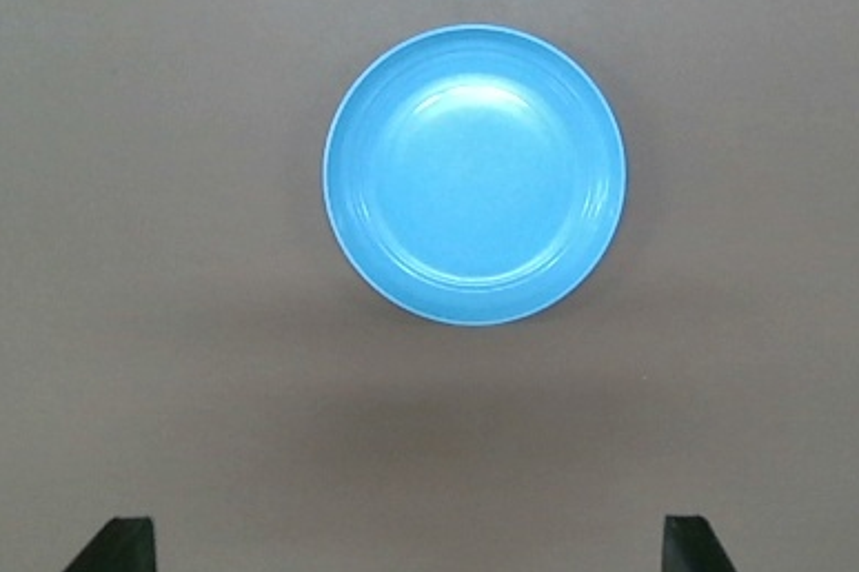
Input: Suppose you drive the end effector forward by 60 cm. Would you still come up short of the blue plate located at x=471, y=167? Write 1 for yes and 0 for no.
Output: 0
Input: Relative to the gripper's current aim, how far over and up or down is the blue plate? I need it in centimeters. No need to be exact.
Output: right: 1, up: 6
